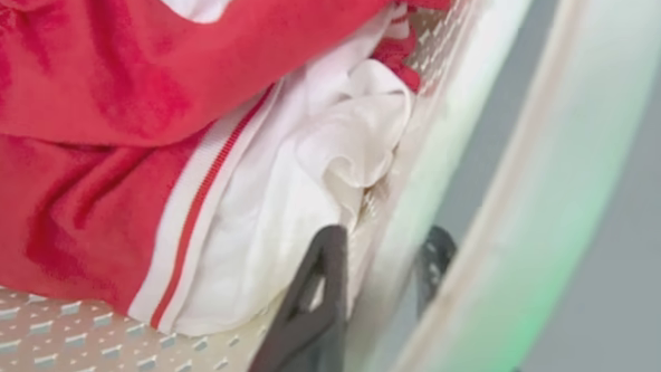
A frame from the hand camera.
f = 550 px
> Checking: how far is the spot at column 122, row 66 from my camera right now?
19.1 centimetres.
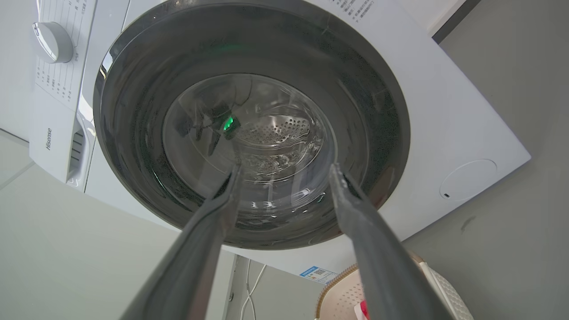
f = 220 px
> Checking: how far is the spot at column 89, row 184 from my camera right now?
44.5 centimetres.
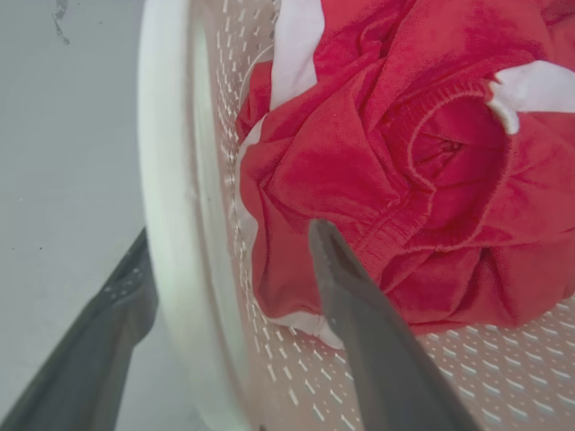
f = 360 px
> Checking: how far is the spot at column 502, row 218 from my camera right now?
20.1 centimetres.
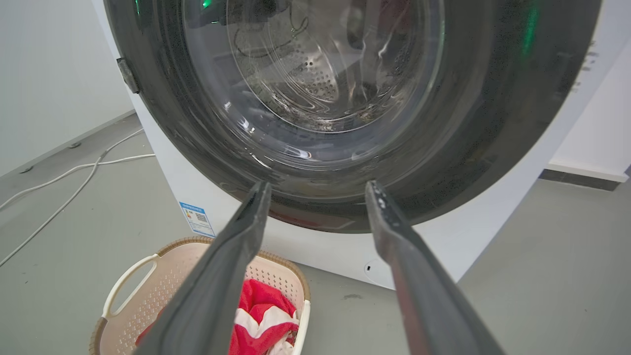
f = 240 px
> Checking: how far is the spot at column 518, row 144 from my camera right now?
21.4 centimetres.
